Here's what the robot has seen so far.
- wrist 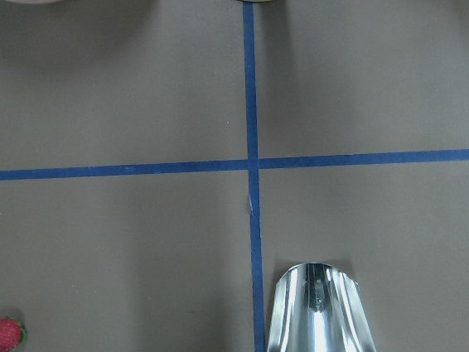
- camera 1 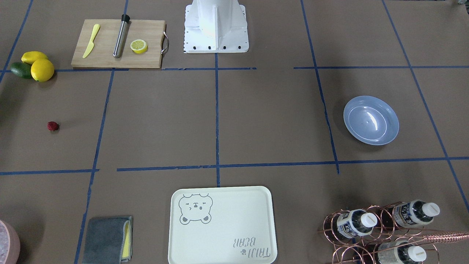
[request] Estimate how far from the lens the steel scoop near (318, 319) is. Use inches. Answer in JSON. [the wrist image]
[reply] {"value_in": 13.0}
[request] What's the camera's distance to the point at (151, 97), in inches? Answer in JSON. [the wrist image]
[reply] {"value_in": 14.4}
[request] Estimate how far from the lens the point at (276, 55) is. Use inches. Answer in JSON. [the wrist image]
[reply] {"value_in": 14.1}
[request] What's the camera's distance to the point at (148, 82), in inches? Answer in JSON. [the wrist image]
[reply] {"value_in": 14.5}
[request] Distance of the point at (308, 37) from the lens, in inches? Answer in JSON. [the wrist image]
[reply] {"value_in": 14.0}
